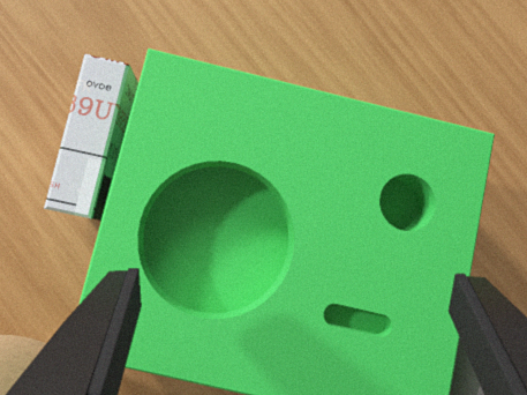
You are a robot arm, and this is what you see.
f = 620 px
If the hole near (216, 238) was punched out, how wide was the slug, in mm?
38 millimeters
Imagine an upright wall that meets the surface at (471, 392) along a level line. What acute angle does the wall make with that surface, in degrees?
0 deg
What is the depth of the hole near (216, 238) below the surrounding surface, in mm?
12 millimeters
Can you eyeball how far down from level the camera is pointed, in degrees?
84 deg
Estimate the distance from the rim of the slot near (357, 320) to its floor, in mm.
5 millimeters
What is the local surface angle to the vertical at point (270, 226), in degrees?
90 deg
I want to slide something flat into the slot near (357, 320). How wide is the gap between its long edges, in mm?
5 millimeters
